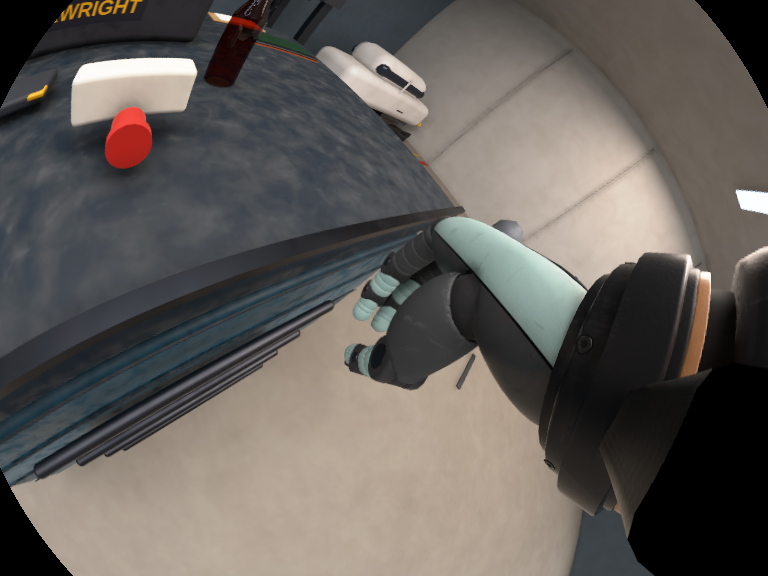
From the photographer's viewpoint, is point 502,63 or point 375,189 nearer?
point 375,189

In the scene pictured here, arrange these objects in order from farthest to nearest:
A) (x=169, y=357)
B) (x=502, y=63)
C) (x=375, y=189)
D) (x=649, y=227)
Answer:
(x=502, y=63) > (x=649, y=227) > (x=375, y=189) > (x=169, y=357)

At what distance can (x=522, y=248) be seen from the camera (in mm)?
72

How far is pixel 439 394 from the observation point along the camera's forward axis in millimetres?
1570

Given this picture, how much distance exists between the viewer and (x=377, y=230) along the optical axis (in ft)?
1.18

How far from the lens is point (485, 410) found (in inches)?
71.82

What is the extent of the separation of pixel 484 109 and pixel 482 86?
0.44 meters

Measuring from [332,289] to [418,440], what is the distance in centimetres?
115.2

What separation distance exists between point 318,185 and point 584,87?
15.192 ft

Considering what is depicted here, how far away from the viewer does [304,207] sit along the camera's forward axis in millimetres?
305

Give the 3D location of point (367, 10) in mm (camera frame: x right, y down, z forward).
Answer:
(-254, -4265, 2239)

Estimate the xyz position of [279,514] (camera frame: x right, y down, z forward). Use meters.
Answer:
(-0.406, 0.881, 0.656)

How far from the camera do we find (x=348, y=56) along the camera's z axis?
6.831 feet

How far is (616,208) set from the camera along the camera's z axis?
258.5cm

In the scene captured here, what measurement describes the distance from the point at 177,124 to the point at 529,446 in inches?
127.21

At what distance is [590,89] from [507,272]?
4.77 meters

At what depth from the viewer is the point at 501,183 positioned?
3.52 m

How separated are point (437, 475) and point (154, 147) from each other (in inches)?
69.07

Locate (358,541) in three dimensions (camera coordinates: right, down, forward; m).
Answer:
(-0.116, 1.155, 0.750)

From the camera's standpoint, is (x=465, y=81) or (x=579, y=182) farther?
(x=465, y=81)

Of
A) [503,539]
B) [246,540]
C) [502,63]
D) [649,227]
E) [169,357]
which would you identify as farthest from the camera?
[502,63]

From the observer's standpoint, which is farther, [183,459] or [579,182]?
[579,182]

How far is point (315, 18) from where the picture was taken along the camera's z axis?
4.317ft
